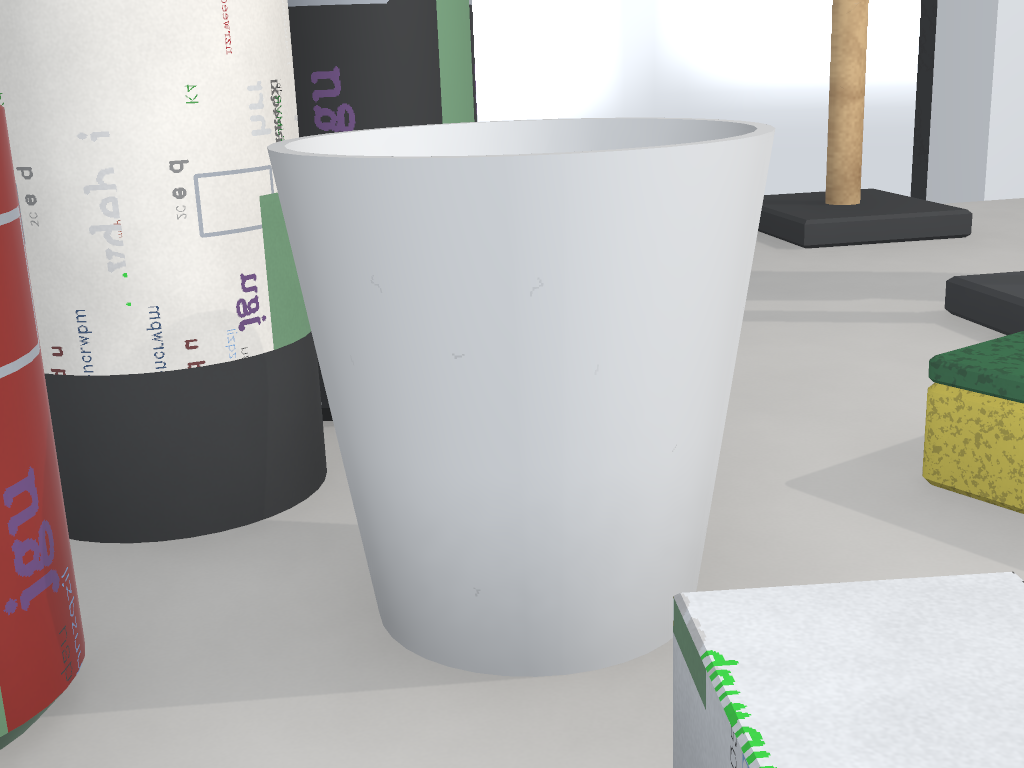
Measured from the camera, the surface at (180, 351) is 0.261 m away.
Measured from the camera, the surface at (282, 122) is 0.273 m away.
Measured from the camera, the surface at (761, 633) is 0.147 m away.
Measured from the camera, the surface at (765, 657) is 0.141 m away.
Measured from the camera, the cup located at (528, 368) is 0.182 m away.
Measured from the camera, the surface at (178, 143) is 0.251 m away.
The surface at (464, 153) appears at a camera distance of 0.251 m.
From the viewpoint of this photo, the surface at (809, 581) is 0.238 m away.
